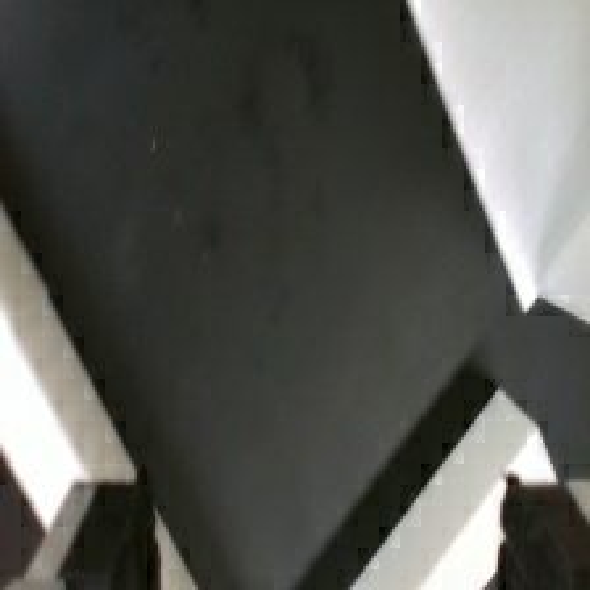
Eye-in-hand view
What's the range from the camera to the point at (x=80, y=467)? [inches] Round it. 6 inches.
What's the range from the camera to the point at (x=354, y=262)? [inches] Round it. 8 inches.
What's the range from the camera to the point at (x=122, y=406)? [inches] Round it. 8 inches.
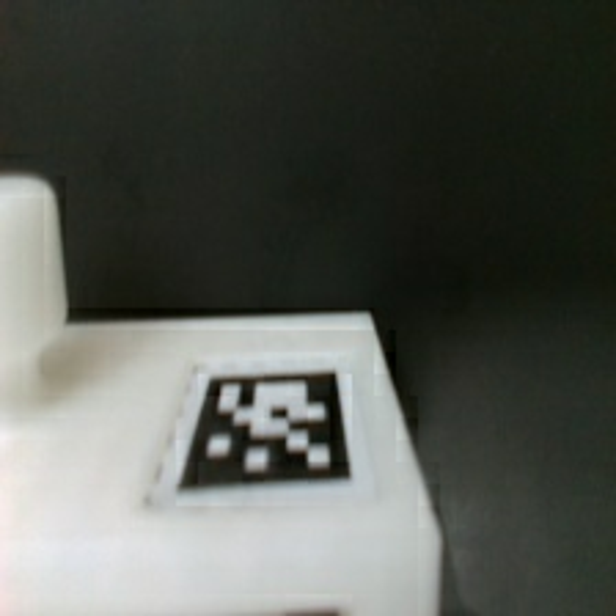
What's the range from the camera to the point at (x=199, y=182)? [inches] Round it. 3 inches.
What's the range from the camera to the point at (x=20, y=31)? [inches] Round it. 3 inches.
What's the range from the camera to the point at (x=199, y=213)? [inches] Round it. 3 inches.
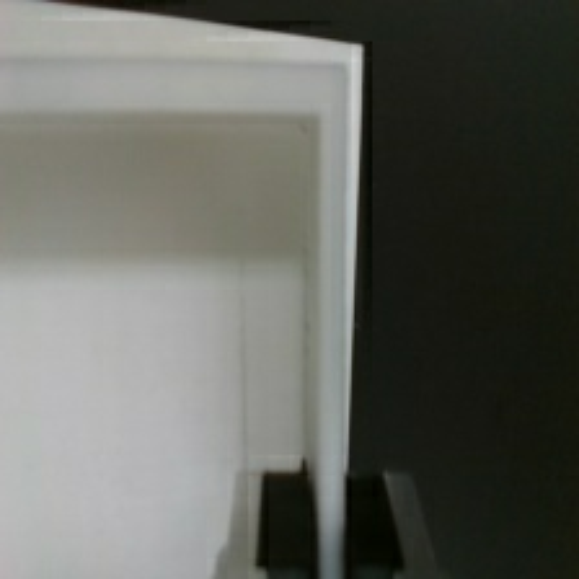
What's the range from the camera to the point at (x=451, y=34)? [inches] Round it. 7 inches.
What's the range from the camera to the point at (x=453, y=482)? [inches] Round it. 8 inches.
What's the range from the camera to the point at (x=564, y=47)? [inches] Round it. 7 inches.
